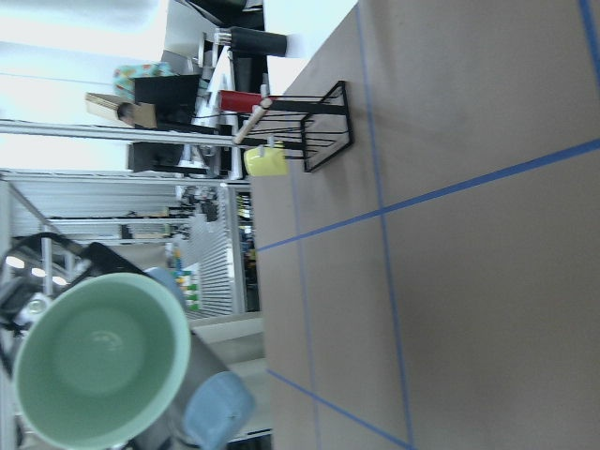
- Determine whether point 36,131 is located at a distance greater than 80 cm from the camera. Yes or no?
= Yes.
- Determine whether point 479,61 is located at a distance greater than 70 cm from the camera. Yes or no?
= No.
- Determine whether point 357,171 is located at a distance greater than 36 cm from the camera. Yes or no?
= Yes.
- Determine whether point 491,173 is located at a distance greater than 26 cm from the camera. Yes or no?
= Yes.
